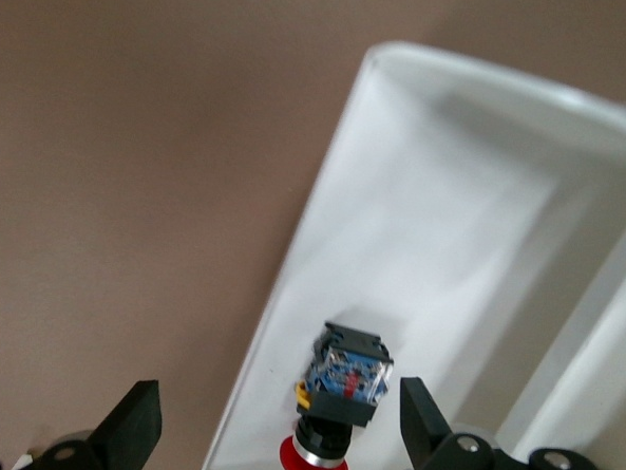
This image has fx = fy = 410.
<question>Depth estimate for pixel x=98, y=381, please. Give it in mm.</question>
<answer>Somewhere near 393 millimeters.</answer>
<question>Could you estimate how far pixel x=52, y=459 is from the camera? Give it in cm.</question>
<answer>9.9 centimeters from the camera.</answer>
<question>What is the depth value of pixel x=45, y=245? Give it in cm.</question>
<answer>About 35.0 centimeters from the camera.</answer>
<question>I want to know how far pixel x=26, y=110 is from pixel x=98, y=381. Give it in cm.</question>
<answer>About 25.4 centimeters apart.</answer>
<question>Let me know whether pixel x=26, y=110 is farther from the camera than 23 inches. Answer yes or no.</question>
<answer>No.</answer>
